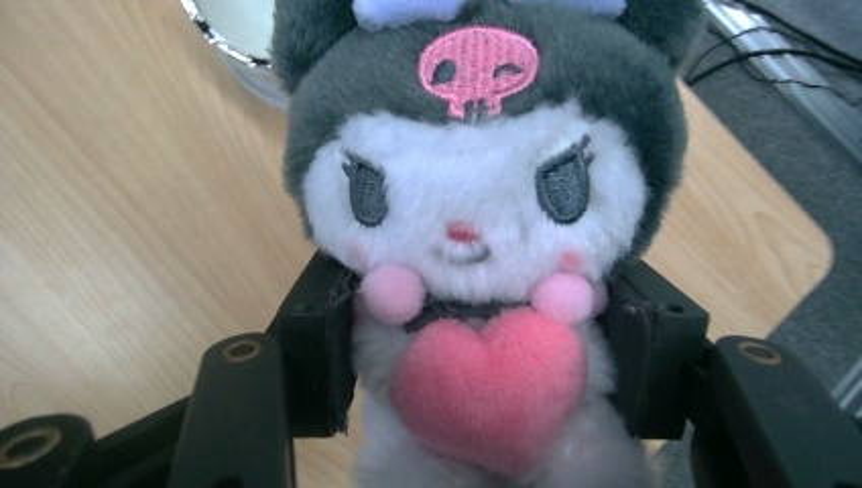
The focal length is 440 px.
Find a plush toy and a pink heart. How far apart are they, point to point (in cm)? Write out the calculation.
Plush toy: at (486, 137), depth ~ 6.9 cm
Pink heart: at (488, 381), depth ~ 6.8 cm
Gap across the image ~ 3.8 cm
Depth gap = 6.9 - 6.8 = 0.1 cm
Distance = sqrt(gap across the image**2 + depth gap**2) = sqrt(3.8**2 + 0.1**2) = 3.8 cm
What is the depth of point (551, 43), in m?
0.067
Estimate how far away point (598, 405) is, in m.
0.077
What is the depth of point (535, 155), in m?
0.069
